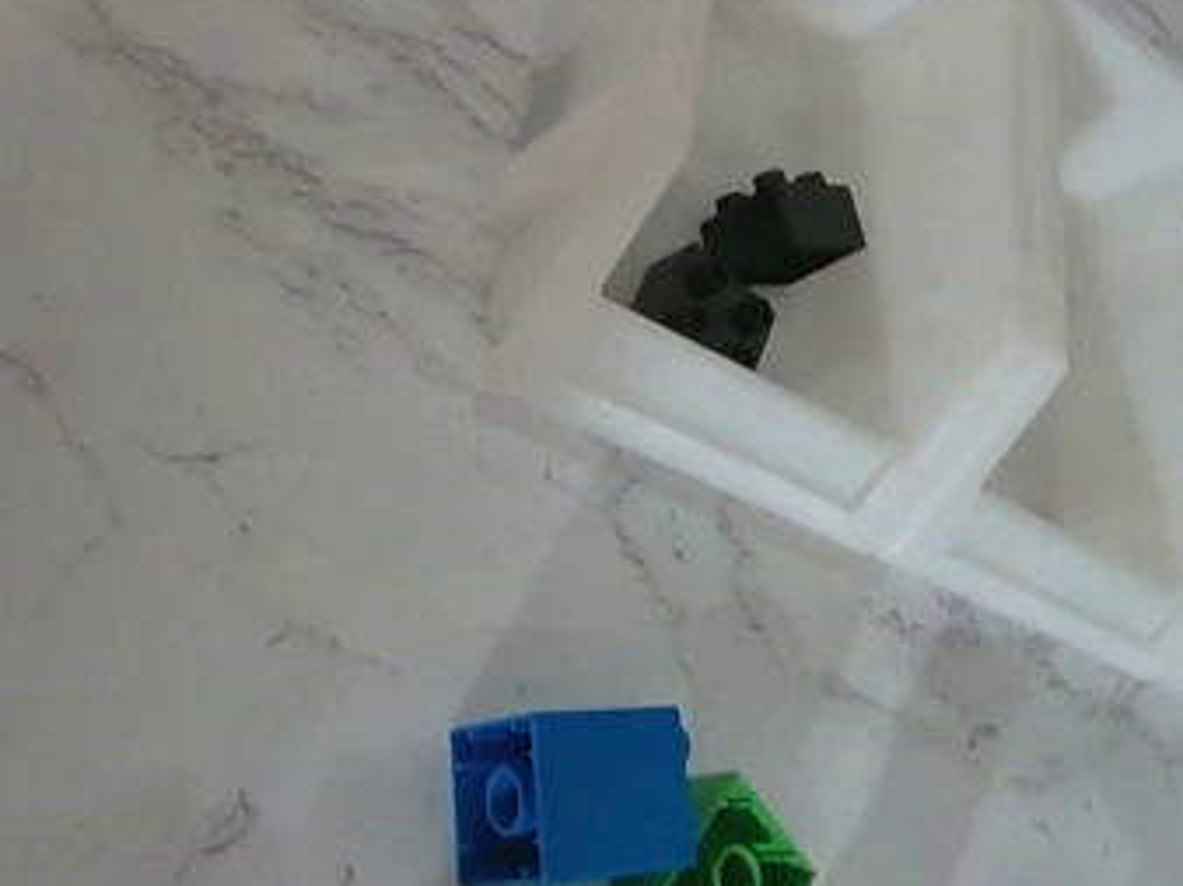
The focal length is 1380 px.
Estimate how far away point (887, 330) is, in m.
0.37
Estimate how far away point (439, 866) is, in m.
0.28
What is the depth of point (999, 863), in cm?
37.5
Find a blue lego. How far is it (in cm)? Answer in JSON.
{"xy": [568, 796], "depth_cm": 26.7}
